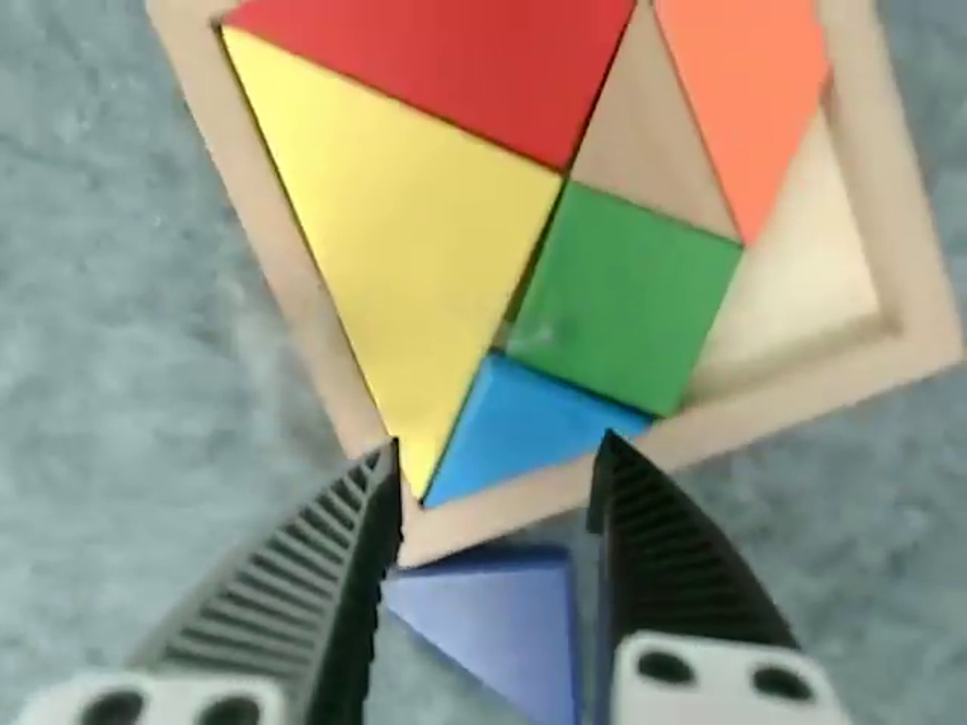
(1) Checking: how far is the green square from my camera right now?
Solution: approx. 13.1 cm
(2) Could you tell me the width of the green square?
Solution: approx. 3.5 cm
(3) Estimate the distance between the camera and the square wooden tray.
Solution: approx. 13.6 cm
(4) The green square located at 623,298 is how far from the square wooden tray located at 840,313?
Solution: approx. 4.4 cm
